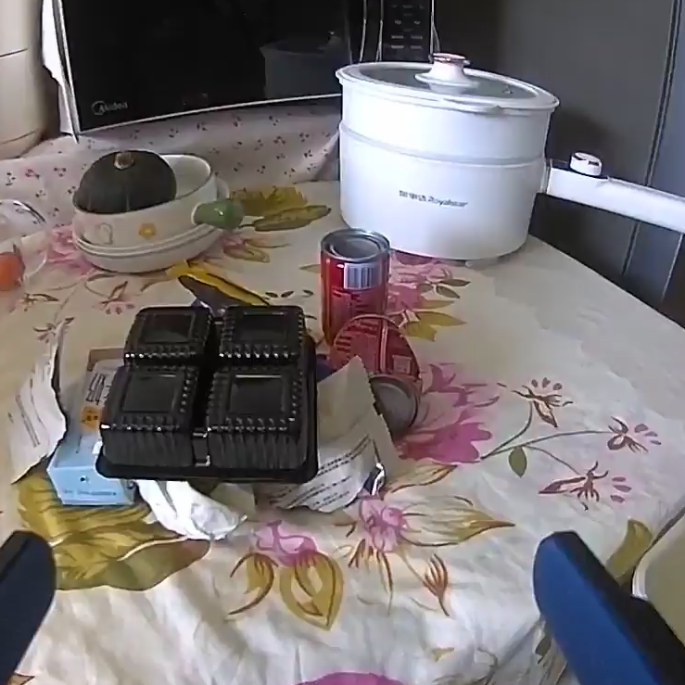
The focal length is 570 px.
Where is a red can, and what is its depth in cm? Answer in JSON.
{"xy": [355, 260], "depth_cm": 38.8}
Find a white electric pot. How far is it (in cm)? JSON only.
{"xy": [443, 146], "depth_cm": 46.6}
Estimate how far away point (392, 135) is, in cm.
48.4
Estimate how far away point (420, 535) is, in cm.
30.7
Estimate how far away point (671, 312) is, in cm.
61.0
